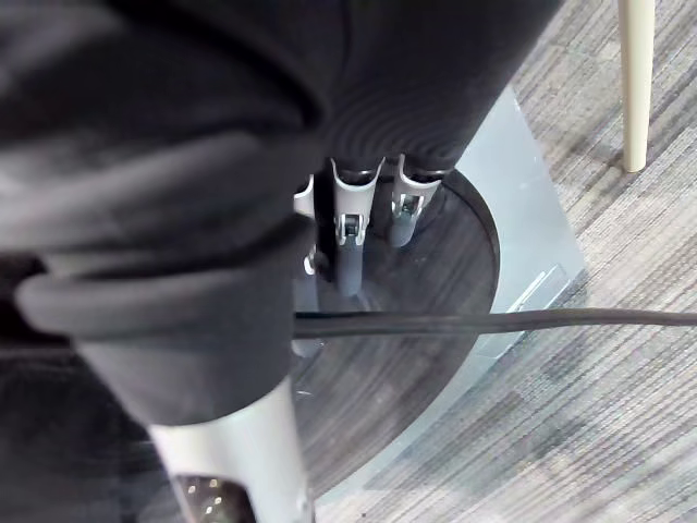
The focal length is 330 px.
- Depth estimate for pixel <399, 291>, please. Report lengths in centimetres. No need to be exact.
- Approx. 18cm.
- Pixel <323, 153> is how far from pixel <681, 130> in centimetres? No need to be exact.
- Approx. 59cm.
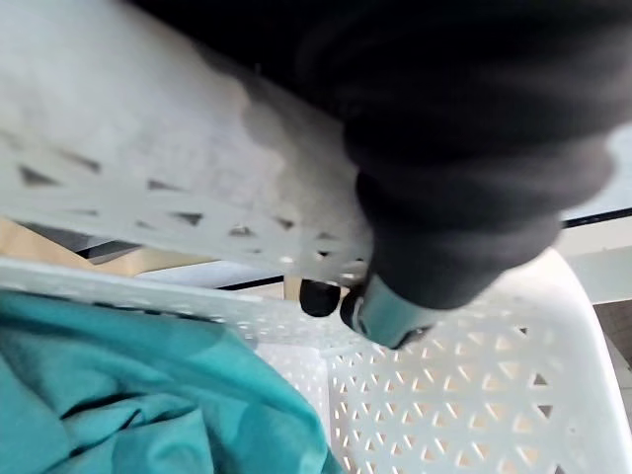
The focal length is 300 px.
- Depth estimate for the teal cloth at pixel <129, 394>, please. Report lengths in centimetres. No need to be exact.
- Approx. 14cm.
- The teal cloth at pixel <129, 394> is how far from pixel <80, 64> in centimetres? No need to be exact.
- Approx. 15cm.
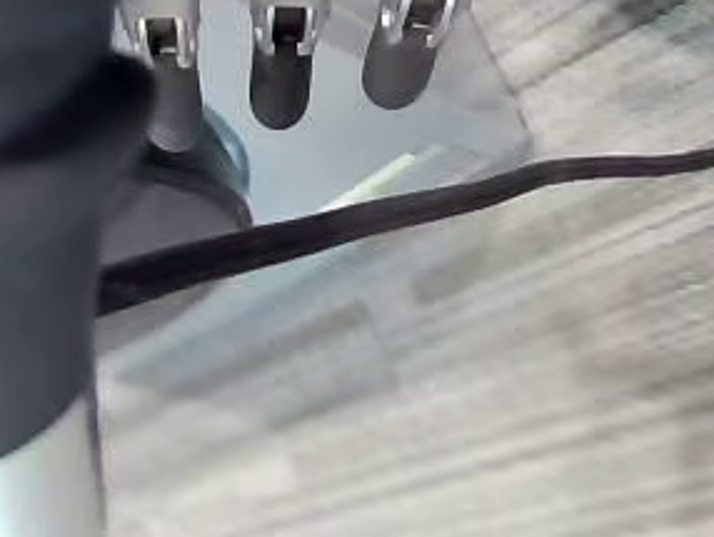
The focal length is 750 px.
- Depth estimate for pixel <81, 53>, please. Report lengths in centimetres. No need to be exact.
- Approx. 5cm.
- Pixel <677, 193> is how far from pixel <81, 53> in centimetres? No need to be exact.
- Approx. 58cm.
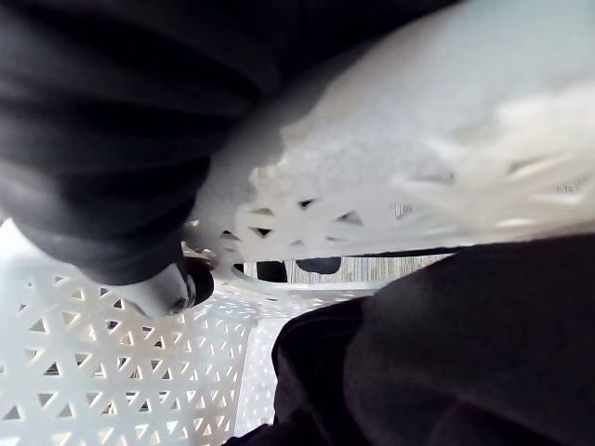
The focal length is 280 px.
- Depth estimate for the black cloth at pixel <419, 353>, please. Report lengths in centimetres. No need to be exact.
- Approx. 7cm.
- Pixel <466, 262> is how far from the black cloth at pixel <419, 353> in centimetres? No need to be exact.
- Approx. 3cm.
